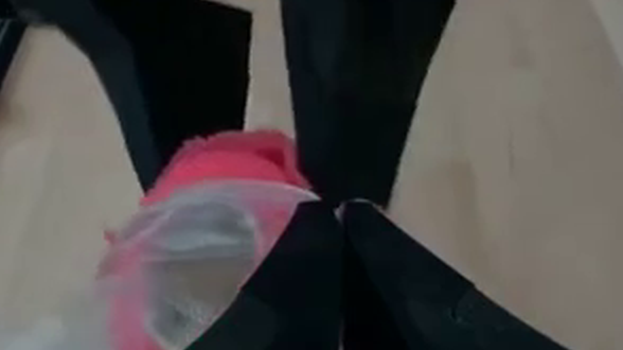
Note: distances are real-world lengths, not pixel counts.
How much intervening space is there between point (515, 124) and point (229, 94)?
0.24m

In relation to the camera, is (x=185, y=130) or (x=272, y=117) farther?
(x=272, y=117)

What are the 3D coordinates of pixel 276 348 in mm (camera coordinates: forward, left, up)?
(63, 3, -16)

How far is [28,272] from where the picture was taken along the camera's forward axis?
438 millimetres

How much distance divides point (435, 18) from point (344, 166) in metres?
0.03

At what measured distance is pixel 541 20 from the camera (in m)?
0.41

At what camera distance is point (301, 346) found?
6.4cm

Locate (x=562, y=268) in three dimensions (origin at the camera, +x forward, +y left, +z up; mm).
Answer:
(315, -111, -41)

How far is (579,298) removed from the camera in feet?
1.00

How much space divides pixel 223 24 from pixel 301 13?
0.05m

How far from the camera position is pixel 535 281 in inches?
12.44

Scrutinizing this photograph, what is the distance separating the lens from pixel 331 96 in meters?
0.12

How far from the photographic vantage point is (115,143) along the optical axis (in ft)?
1.59

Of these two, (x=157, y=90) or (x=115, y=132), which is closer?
(x=157, y=90)

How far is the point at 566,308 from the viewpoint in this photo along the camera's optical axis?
0.999 ft

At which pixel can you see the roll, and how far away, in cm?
[227, 189], 12.3 cm

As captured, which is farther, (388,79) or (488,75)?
(488,75)

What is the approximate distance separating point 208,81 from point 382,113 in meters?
0.05
